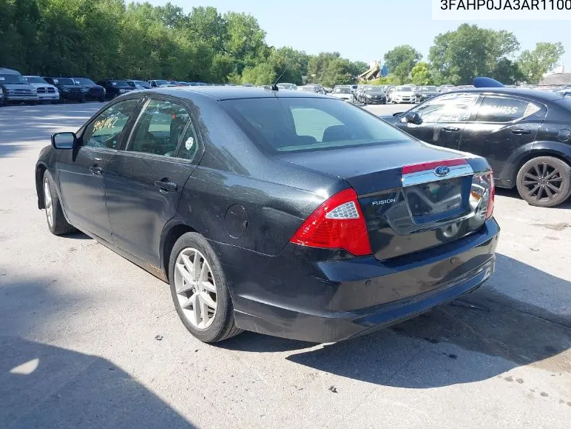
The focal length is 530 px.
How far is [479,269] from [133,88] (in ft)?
132

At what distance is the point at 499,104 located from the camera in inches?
304

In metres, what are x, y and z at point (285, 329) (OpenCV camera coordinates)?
(0.00, 0.63, 2.94)

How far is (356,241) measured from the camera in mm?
2768

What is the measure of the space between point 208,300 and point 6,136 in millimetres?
13104

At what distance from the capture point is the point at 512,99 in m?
7.63

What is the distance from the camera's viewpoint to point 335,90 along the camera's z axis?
158ft

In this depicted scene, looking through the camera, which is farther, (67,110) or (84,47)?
(84,47)

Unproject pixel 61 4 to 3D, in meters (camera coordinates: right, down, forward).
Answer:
(-18.20, -17.09, 43.72)

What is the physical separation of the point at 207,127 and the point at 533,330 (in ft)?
8.58

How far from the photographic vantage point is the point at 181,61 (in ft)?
195

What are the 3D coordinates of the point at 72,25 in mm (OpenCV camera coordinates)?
(-17681, -15684, 44677)

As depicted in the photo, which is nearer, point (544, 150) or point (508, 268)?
point (508, 268)

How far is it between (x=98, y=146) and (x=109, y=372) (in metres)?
2.20

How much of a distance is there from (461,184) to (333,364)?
134 cm

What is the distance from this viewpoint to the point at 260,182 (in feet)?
9.90

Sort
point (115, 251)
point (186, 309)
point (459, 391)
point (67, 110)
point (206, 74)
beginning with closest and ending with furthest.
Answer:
point (459, 391) → point (186, 309) → point (115, 251) → point (67, 110) → point (206, 74)

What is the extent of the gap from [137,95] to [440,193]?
8.57 feet

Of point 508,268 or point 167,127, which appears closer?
point 167,127

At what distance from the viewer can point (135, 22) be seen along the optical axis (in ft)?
174

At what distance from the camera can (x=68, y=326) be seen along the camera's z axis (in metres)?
3.70

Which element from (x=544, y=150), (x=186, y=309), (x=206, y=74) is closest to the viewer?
(x=186, y=309)

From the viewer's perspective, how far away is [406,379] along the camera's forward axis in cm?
306
